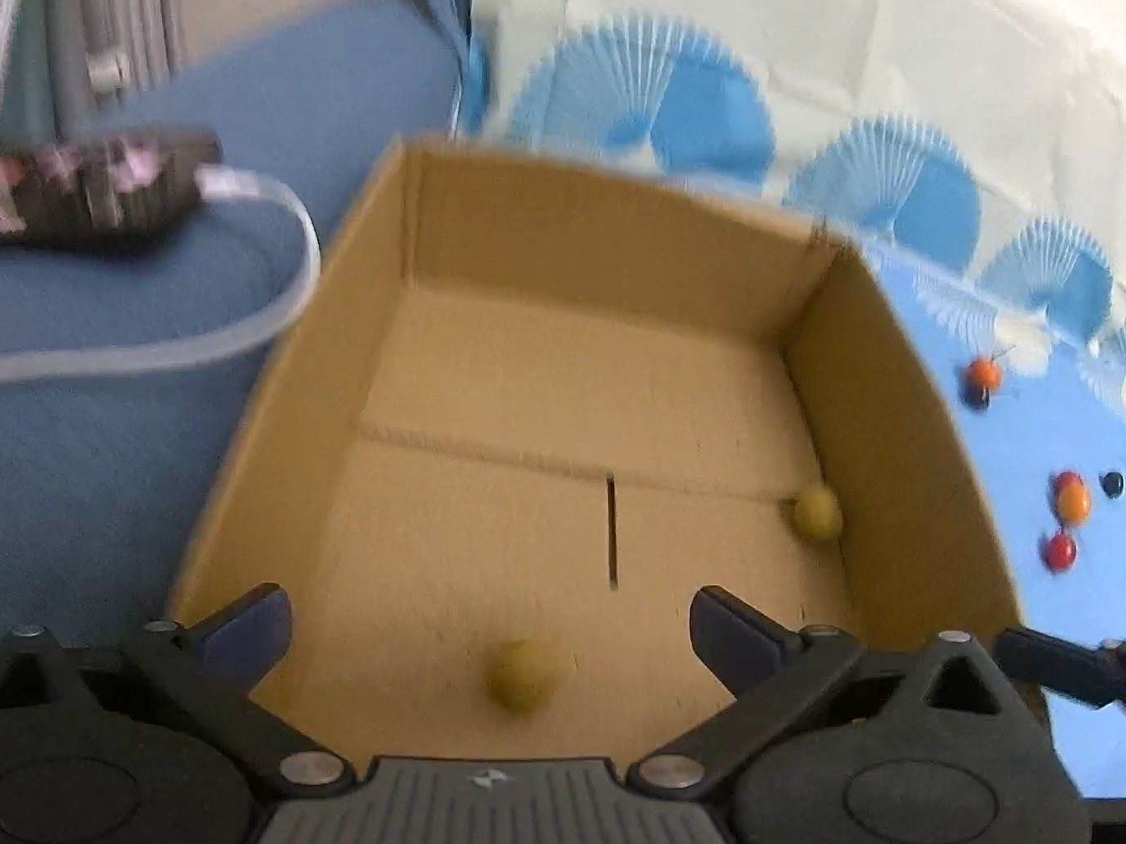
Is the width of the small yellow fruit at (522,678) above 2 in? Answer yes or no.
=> no
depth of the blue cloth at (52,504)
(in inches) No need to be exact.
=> Roughly 6 in.
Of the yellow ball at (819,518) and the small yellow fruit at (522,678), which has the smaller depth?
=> Closer: the small yellow fruit
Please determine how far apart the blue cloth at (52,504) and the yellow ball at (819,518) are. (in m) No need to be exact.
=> Approximately 0.33 m.
